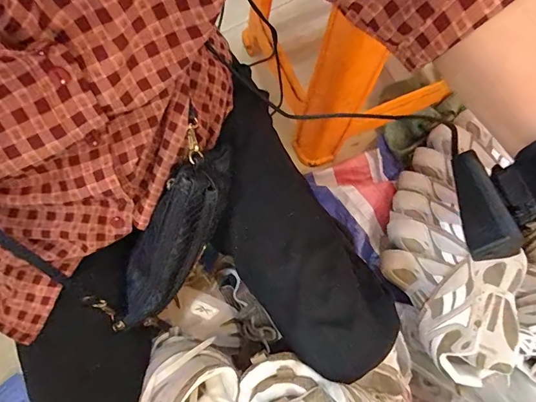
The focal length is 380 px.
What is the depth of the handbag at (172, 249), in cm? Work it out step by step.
Edge pixels: (222, 145), (126, 328)
True span ≈ 20.8 cm
Span in the image = √((222 - 126)² + (328 - 145)²) = 207 px
Distance = focal length × true span / span in the image = 380 × 20.8 / 207 = 38.2 cm
